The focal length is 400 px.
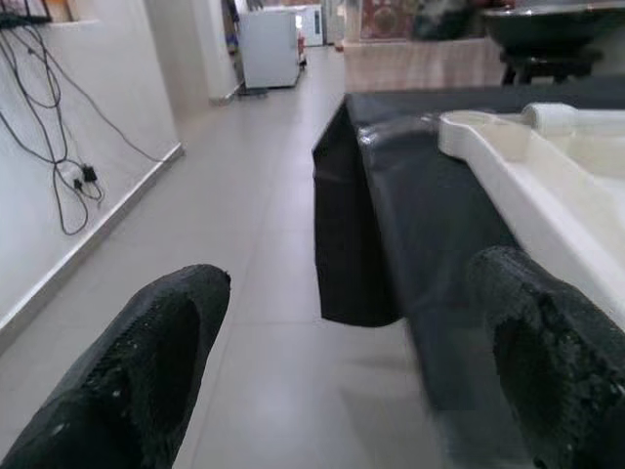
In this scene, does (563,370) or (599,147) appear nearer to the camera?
(563,370)

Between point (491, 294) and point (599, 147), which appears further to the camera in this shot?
point (599, 147)

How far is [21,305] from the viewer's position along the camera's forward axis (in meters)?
1.19

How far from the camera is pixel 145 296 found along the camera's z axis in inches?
3.01

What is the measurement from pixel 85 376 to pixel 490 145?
36.9 centimetres

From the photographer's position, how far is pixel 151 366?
0.219ft

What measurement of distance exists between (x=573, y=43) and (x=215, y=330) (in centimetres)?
126.2

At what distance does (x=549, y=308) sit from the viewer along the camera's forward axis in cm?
7.0

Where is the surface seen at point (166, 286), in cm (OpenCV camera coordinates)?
(-3.0, 1.1, 8.0)

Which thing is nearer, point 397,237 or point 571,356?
point 571,356

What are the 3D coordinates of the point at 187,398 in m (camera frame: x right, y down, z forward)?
(-0.025, 0.033, 0.078)

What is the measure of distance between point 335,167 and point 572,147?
16.76 inches

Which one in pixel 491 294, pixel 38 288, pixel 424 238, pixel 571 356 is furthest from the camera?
pixel 38 288

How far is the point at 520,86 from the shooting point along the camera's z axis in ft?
2.22

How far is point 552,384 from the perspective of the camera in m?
0.07

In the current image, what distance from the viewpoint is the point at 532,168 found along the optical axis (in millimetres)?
336

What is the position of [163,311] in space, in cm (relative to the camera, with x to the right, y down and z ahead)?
(-2.8, 1.5, 7.3)

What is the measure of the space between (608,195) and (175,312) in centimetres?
28.3

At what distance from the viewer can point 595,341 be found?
2.43 inches

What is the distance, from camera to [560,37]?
1005 mm

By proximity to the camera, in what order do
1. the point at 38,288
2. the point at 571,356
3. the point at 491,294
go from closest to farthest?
1. the point at 571,356
2. the point at 491,294
3. the point at 38,288

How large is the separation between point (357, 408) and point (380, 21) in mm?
1191

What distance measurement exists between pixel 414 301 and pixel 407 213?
101mm
